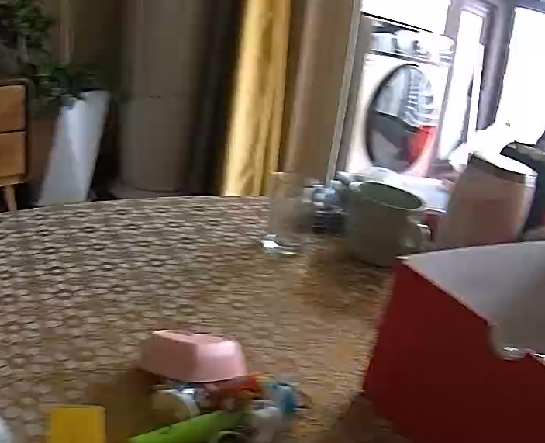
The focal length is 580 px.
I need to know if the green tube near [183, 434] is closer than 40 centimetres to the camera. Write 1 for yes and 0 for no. 1
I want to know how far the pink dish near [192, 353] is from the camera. In camera coordinates, the pink dish near [192, 353] has a depth of 36 centimetres.
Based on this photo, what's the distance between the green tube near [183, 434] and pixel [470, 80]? Measured point to point, the green tube near [183, 434] and pixel [470, 80] are 281 centimetres apart.
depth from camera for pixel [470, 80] In this image, the depth of pixel [470, 80] is roughly 278 centimetres.
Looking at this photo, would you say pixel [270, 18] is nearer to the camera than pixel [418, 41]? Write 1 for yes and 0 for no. 1
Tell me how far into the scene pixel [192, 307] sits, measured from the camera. The range from the camera to pixel [192, 307] is 49 centimetres.
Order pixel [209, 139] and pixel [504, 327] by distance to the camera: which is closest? Checking pixel [209, 139] against pixel [504, 327], the one with less depth is pixel [504, 327].
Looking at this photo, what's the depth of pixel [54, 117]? Looking through the camera, pixel [54, 117] is about 165 centimetres away.
